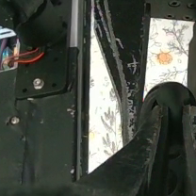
What's nearer the camera in this picture, the point at (159, 55) or the point at (146, 39)?
point at (146, 39)
camera to the point at (124, 79) distance pls
Use cm. Just the number.
17.4
What's the as-the-crow-flies distance from the point at (159, 55) to the point at (124, 79)? Use cm. Just the number.
36.0
Work out how far the point at (121, 155) is from the camera's viewpoint. Use cm. Just the number.
9.9
What's the depth of the point at (192, 113) in this frame? Use cm. Just the number.
13.4
Along the viewing direction, how far away is the point at (22, 123)? Use cm. Just the number.
53.7
